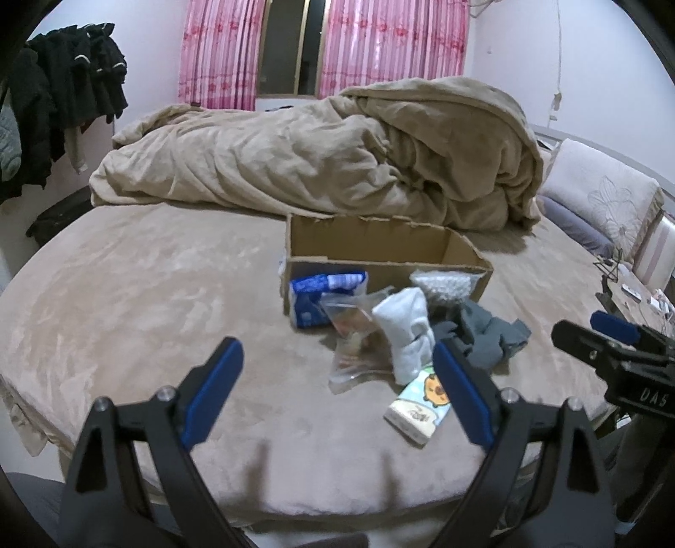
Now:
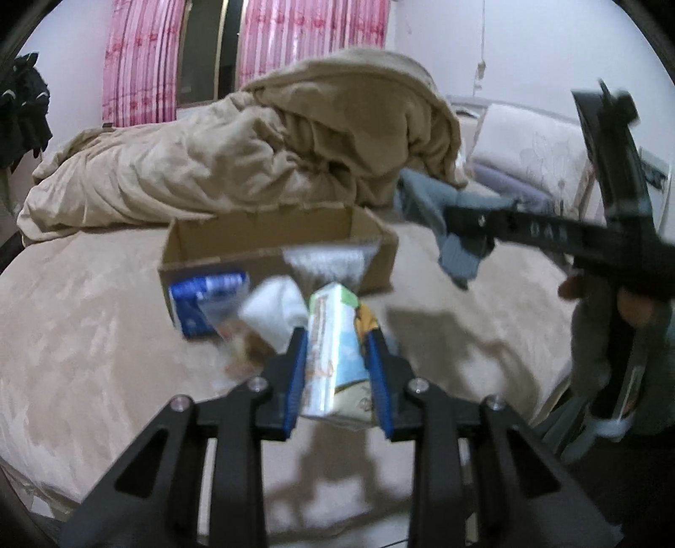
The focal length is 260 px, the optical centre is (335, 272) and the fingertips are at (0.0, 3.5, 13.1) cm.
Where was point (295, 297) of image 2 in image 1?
[422, 308]
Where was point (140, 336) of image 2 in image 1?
[249, 320]
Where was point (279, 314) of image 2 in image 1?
[408, 321]
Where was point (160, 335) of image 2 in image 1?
[271, 322]
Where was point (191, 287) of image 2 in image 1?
[313, 281]
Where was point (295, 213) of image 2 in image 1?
[402, 228]
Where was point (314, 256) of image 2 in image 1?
[433, 275]
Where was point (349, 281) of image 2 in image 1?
[458, 302]
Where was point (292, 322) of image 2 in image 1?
[414, 328]
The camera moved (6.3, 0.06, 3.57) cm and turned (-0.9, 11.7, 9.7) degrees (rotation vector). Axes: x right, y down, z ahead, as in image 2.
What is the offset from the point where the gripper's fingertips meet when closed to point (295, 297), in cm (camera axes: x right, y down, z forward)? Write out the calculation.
Same point in image 1: (422, 308)
Lens distortion: too large to triangulate
Estimated depth ≈ 18.3 cm
Right of the camera = (x - centre x) · depth / focal length = (295 - 335) · 18.3 / 260 = -2.8 cm
Down from the camera = (y - centre y) · depth / focal length = (297 - 272) · 18.3 / 260 = 1.8 cm
From the fingertips = (right, down, depth) - fingertips = (-2.8, 1.8, 18.3) - (0.0, 3.5, 13.1) = (-2.8, -1.7, 5.2) cm
Would the fingertips close on that exact spot? no
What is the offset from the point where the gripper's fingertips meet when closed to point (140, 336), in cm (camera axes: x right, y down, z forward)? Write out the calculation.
Same point in image 1: (249, 320)
Lens distortion: too large to triangulate
Estimated depth ≈ 20.1 cm
Right of the camera ≈ -19.6 cm
Down from the camera ≈ 6.4 cm
From the fingertips = (right, down, depth) - fingertips = (-19.6, 6.4, 20.1) - (0.0, 3.5, 13.1) = (-19.6, 2.9, 7.0) cm
Would the fingertips close on that exact spot? no
